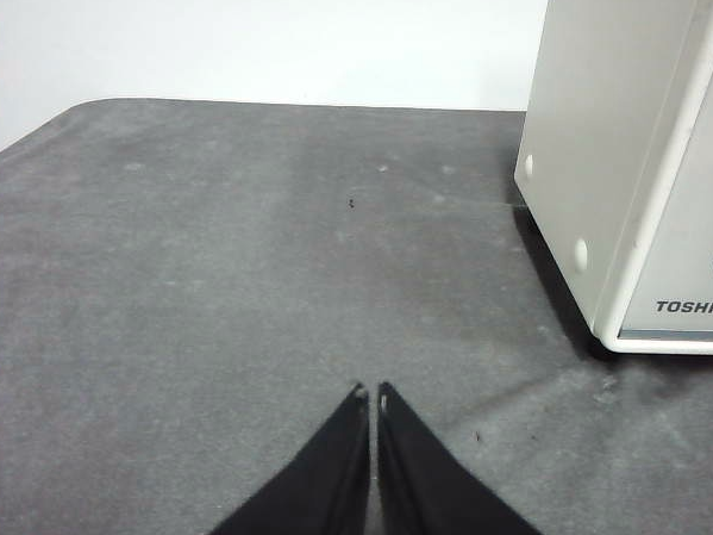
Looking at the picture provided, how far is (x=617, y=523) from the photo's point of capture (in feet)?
0.711

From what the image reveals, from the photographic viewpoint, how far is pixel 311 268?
37.0 cm

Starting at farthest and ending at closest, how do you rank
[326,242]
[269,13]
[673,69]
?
1. [269,13]
2. [326,242]
3. [673,69]

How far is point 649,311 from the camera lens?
0.254 m

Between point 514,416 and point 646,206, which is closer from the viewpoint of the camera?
point 646,206

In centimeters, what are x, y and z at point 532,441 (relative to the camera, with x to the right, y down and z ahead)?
(8.2, 8.1, 25.0)

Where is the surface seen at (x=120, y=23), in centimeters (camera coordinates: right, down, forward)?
(-27.3, -28.4, 64.1)

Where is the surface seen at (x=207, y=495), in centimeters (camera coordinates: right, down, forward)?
(-6.2, 9.5, 22.8)

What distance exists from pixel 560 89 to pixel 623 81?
0.293ft

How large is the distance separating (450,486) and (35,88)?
777 millimetres

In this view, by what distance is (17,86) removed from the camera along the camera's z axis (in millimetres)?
685

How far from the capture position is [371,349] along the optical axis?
11.91 inches

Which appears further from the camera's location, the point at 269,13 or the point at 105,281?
the point at 269,13

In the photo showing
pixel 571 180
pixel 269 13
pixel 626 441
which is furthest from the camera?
pixel 269 13

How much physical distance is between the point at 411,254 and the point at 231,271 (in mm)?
126

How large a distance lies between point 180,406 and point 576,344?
21.7cm

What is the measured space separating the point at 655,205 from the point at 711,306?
0.067 metres

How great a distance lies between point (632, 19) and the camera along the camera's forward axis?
24.0 centimetres

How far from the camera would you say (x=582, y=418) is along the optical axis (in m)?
0.261

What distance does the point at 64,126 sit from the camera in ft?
1.958

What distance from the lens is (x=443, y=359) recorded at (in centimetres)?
29.6

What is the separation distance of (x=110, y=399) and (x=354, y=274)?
0.536 ft

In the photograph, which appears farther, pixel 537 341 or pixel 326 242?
pixel 326 242
